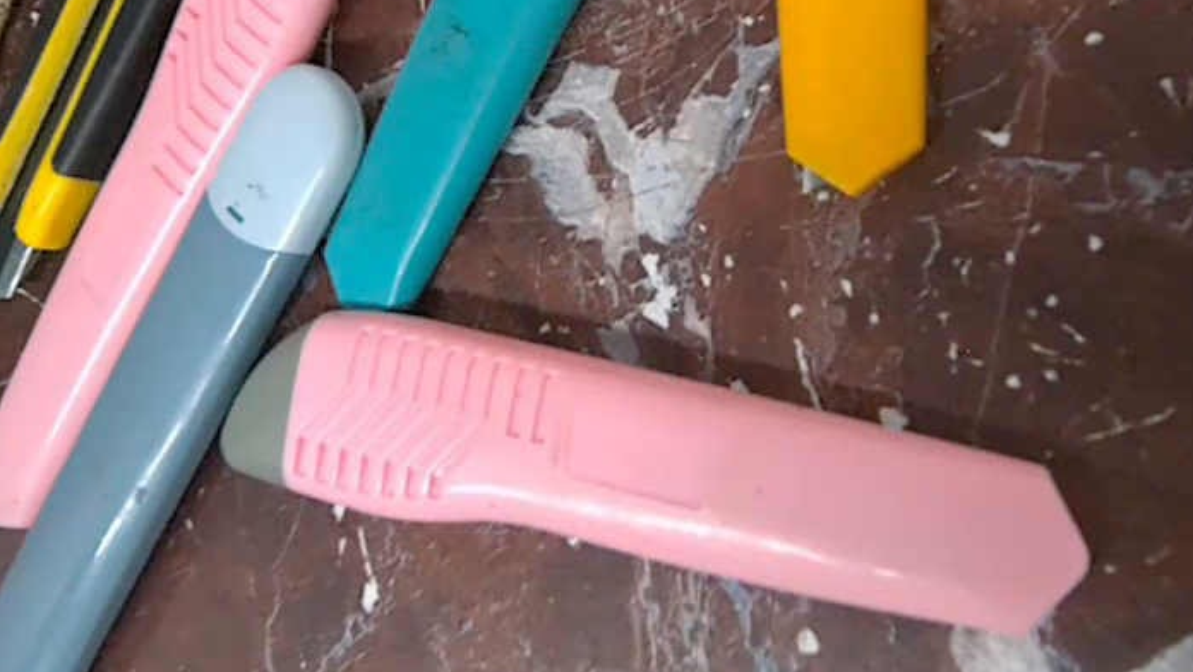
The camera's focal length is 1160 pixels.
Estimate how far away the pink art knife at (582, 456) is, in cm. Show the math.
True size ≈ 15.5 cm
Edges: (248, 385), (1088, 564)
Size in pixels = √((1088 − 248)² + (564 − 385)²) = 859 px
Depth = focal length × true size / size in pixels = 1160 × 15.5 / 859 = 20.9 cm
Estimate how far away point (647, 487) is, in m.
0.194
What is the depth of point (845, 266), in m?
0.199
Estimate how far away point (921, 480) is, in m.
0.180
